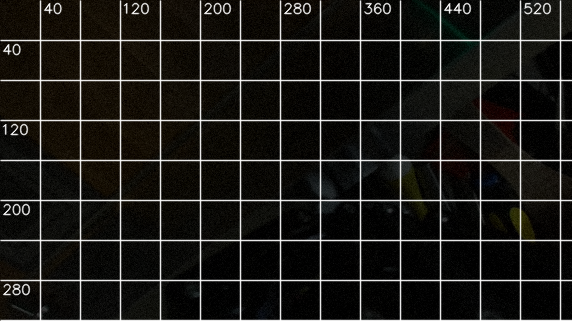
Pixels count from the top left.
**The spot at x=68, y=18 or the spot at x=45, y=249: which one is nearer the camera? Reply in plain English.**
Between the spot at x=68, y=18 and the spot at x=45, y=249, the one more in the foreground is the spot at x=68, y=18.

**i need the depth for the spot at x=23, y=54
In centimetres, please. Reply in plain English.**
The spot at x=23, y=54 sits 88.3 centimeters from the camera.

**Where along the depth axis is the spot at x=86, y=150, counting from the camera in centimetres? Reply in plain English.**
In camera coordinates, the spot at x=86, y=150 has a depth of 102.8 centimeters.

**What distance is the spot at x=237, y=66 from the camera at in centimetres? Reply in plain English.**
Seen from the camera, the spot at x=237, y=66 lies at a depth of 94.7 centimeters.

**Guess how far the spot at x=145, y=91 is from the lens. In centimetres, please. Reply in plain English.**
The distance between the lens and the spot at x=145, y=91 is 95.8 centimeters.

